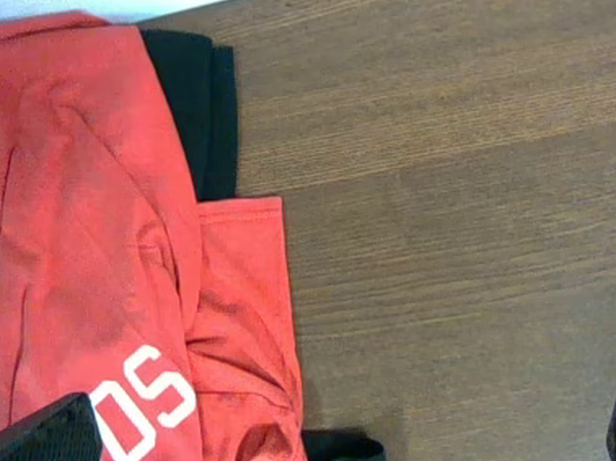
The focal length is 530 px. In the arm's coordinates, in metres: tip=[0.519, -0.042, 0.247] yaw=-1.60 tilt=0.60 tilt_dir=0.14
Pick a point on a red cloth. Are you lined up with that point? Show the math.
Red cloth: at (66, 280)
Going straight down, the gripper lands at: (401, 337)
Gap right in the picture ≈ -0.215 m
Gap up in the picture ≈ 0.034 m
Picture right, in the arm's axes = (cos(yaw), sin(yaw)) = (cos(-1.60), sin(-1.60)) = (-0.029, -1.000)
Picture up, in the arm's axes = (-sin(yaw), cos(yaw)) = (1.000, -0.029)
Move = gap right · picture right + gap up · picture up = -0.215 · (-0.029, -1.000) + 0.034 · (1.000, -0.029) = (0.040, 0.214) m
Target = tip + move = (0.519, -0.042) + (0.040, 0.214) = (0.559, 0.172) m
Distance to move = √(0.040² + 0.214²) = 0.218 m
Lined up (within 0.02 m)? 0.218 ≥ 0.02, so no
